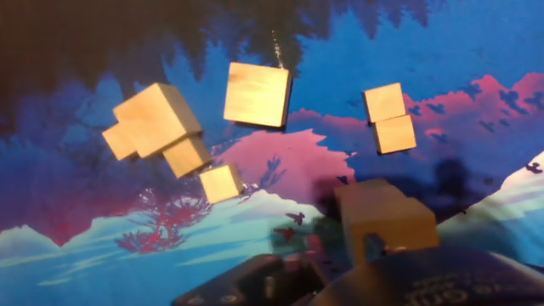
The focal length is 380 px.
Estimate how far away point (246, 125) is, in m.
0.380
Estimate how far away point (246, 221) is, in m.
0.392
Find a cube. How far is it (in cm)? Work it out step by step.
Pixel: (259, 83)
Edges: (227, 90), (287, 99)
Apparent size = √((287 − 227)² + (99 − 90)²) = 61 px
Real size ≈ 5.2 cm
Depth = focal length × real size ÷ apparent size = 380 × 5.2 ÷ 61 = 32.4 cm
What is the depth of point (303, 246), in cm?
39.0
